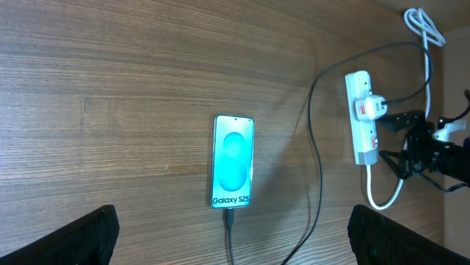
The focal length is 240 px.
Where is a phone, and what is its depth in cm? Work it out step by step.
Location: (233, 128)
Opposite edges: (230, 207), (235, 116)
Apparent span = √((235 - 230)² + (207 - 116)²) = 91 px
Real span ≈ 14.4 cm
Depth = focal length · real span / apparent span = 240 · 14.4 / 91 = 38.0 cm
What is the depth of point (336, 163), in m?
0.509
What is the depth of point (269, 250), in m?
0.423
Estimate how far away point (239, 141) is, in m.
0.387
